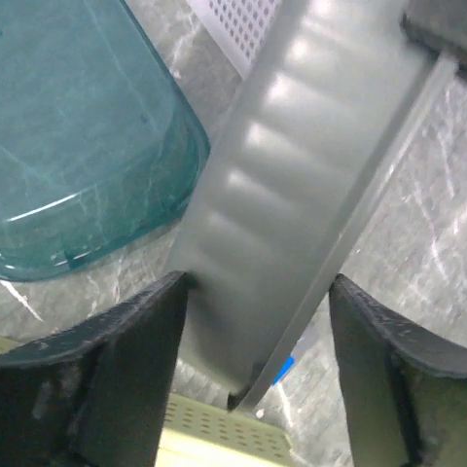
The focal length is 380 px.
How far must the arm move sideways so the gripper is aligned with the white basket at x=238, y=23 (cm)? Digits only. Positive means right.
-4.3
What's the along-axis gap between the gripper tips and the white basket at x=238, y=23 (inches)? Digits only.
14.1
